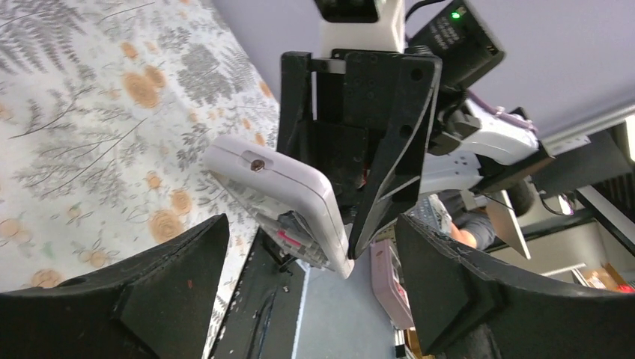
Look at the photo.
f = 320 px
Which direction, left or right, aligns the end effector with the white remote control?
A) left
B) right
A
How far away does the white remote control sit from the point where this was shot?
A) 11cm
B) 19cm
A
